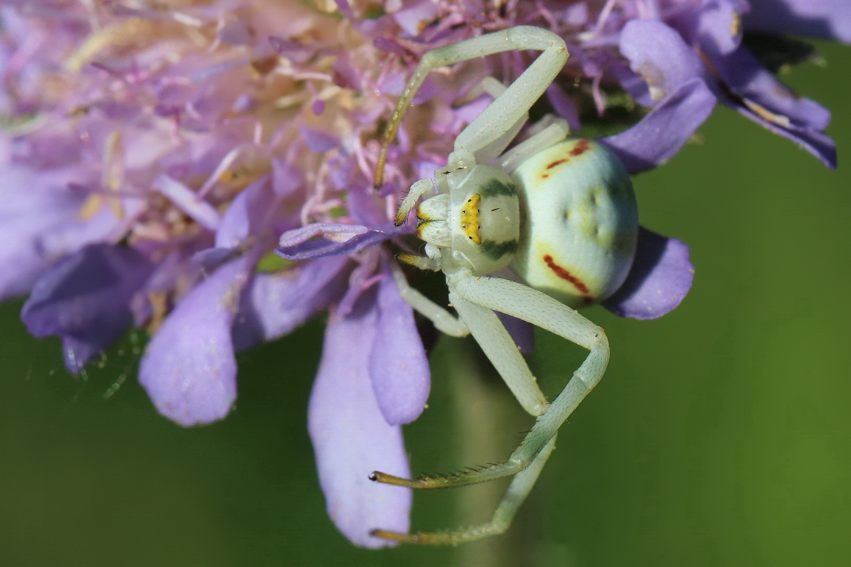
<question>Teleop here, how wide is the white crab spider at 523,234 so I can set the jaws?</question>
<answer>10 mm.</answer>
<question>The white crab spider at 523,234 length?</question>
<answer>21 mm.</answer>
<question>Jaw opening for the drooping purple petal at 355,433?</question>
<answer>4 mm.</answer>
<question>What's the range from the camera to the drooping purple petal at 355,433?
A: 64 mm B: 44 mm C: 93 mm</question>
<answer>A: 64 mm</answer>
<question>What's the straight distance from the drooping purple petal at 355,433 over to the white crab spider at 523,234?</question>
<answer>12 mm.</answer>
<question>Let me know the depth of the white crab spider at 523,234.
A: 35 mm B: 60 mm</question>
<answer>B: 60 mm</answer>
